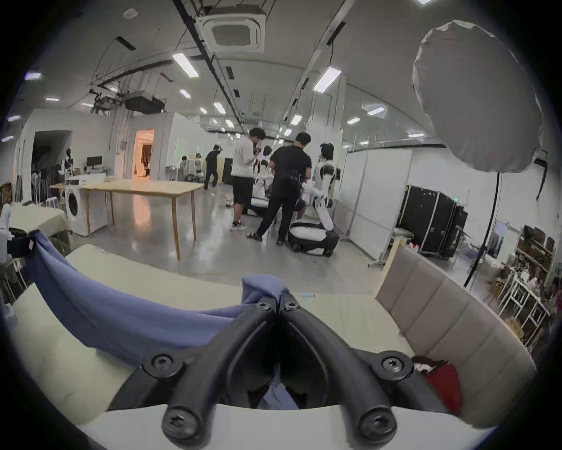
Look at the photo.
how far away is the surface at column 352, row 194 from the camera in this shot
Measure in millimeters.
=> 3006 mm.
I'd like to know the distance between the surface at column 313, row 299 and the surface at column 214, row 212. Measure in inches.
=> 123.1 in.
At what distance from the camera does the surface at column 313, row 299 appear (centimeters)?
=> 76.2 cm.
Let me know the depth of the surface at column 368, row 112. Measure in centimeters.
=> 528.2 cm.
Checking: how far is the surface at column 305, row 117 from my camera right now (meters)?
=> 5.628 m.
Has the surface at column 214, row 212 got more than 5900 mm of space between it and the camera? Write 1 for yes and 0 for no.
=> 0
